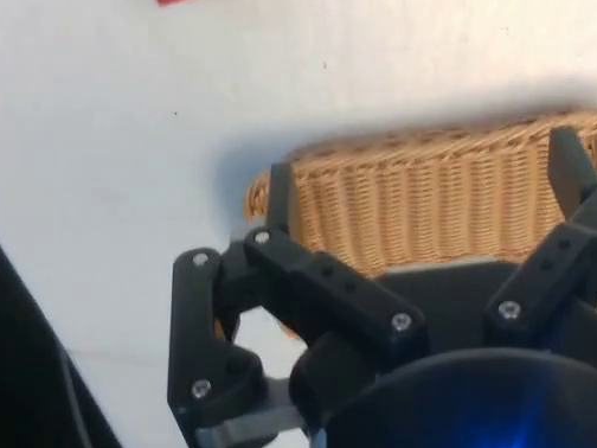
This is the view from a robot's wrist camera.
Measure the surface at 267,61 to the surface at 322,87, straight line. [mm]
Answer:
44 mm
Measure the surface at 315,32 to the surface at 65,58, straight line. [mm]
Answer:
169 mm
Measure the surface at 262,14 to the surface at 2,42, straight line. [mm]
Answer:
171 mm
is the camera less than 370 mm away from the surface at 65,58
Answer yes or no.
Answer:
no
